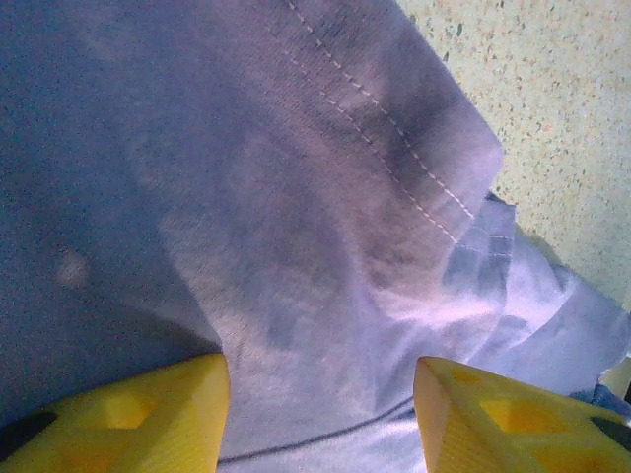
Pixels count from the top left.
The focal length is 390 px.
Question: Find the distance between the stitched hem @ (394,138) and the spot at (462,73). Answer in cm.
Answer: 5.7 centimeters.

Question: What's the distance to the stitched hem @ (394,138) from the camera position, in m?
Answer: 0.115 meters.

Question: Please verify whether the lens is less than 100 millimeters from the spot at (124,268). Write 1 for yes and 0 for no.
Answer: 1

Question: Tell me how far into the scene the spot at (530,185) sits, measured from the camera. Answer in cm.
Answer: 20.6 centimeters.

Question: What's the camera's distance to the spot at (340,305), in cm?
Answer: 11.7 centimeters.

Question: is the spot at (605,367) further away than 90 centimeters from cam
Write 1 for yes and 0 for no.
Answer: 0

